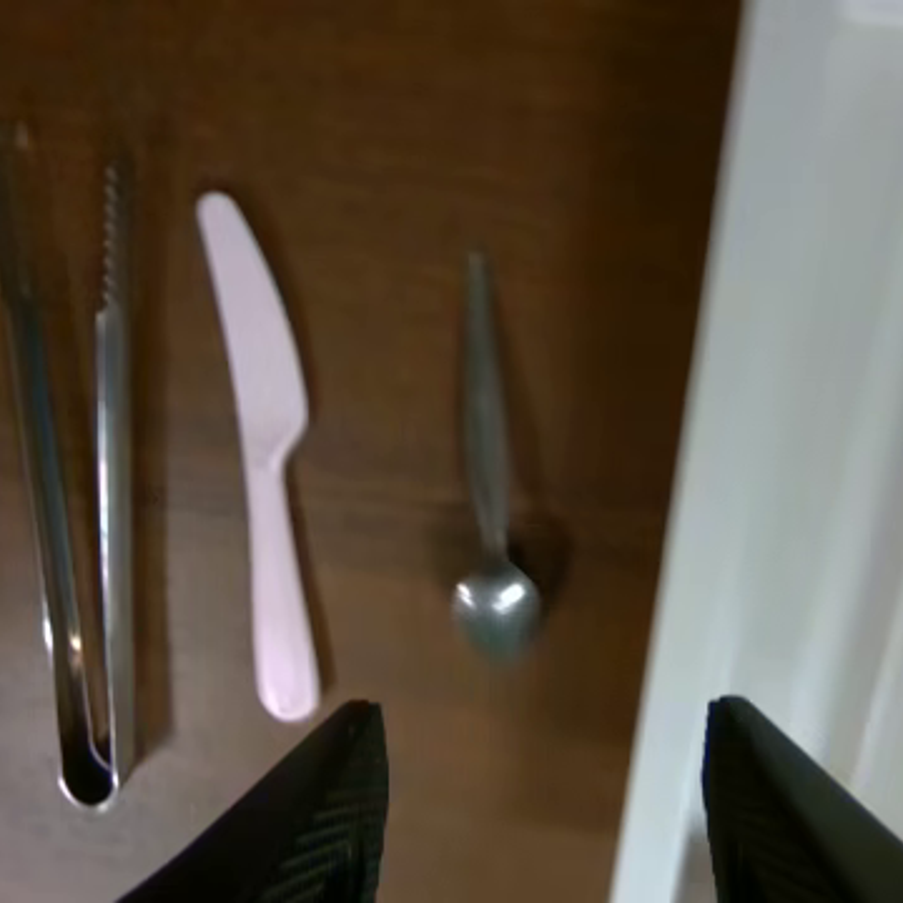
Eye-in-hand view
**Question:** How far do I need to slide sideways to line up with the container located at 851,377? Reply in plain English.
**Answer:** 8.7 centimeters right, roughly.

**Question:** how far ahead of the gripper tips is the container located at 851,377 along its axis
Reply in plain English.
**Answer:** Something like 15.1 centimeters.

